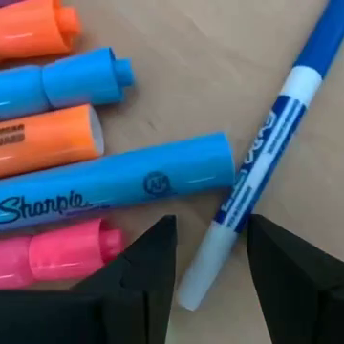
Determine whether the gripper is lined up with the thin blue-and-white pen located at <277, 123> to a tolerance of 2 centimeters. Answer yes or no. No.
